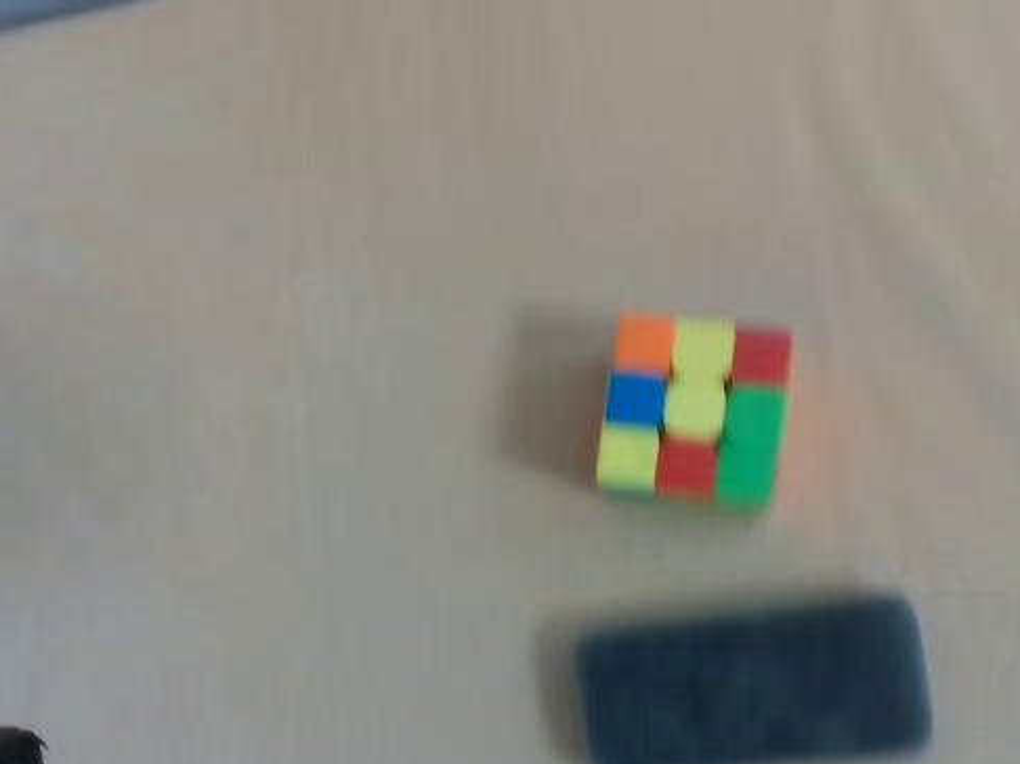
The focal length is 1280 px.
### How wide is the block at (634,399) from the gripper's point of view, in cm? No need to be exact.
2 centimetres

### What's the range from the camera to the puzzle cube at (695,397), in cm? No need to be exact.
39 centimetres

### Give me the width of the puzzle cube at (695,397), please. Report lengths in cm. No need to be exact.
5 centimetres

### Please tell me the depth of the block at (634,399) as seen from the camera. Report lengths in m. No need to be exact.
0.40 metres

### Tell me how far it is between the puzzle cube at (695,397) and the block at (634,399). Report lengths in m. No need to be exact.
0.02 metres

